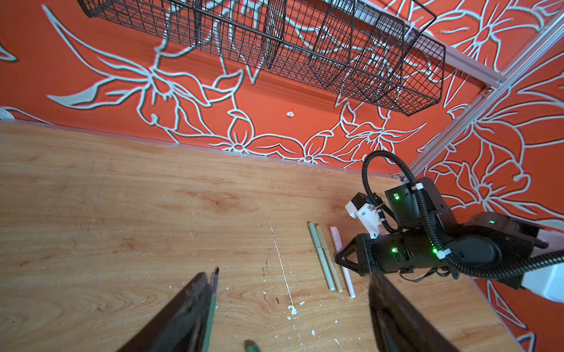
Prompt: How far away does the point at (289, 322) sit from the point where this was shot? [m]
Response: 0.331

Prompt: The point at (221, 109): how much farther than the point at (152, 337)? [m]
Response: 0.441

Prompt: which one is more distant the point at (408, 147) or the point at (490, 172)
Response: point at (408, 147)

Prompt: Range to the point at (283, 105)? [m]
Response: 0.524

